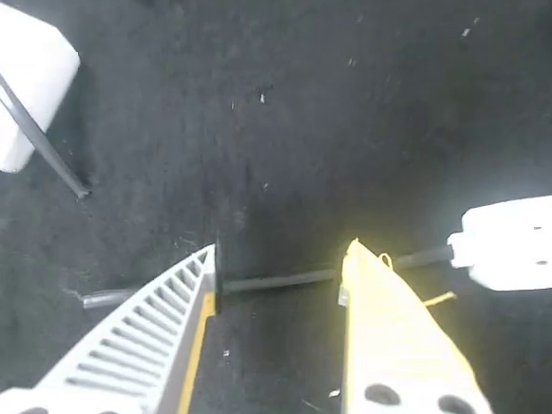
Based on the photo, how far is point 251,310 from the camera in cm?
15.7

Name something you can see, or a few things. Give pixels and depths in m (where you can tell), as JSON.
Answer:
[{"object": "thin black cord", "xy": [276, 280]}, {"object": "white outlet socket", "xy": [523, 243], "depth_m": 0.151}]

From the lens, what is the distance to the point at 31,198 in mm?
154

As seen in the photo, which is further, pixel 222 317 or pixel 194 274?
pixel 222 317

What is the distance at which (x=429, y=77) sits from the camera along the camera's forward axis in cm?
17.2

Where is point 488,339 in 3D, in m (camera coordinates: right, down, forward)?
(0.078, 0.048, 0.162)

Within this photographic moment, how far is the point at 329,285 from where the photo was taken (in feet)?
0.525

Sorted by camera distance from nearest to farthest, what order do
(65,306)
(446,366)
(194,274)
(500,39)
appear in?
(446,366), (194,274), (65,306), (500,39)

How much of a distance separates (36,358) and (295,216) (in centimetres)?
10.4

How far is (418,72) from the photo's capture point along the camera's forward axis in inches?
6.77

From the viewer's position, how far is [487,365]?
16.1 cm

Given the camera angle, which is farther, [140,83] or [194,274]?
[140,83]

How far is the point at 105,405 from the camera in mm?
71

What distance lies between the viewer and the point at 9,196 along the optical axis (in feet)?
0.504

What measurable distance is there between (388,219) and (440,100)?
5.2 cm

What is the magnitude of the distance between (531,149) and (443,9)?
0.066m

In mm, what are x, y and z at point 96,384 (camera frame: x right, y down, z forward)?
(-33, 32, 79)

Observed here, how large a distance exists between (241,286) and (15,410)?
0.306ft
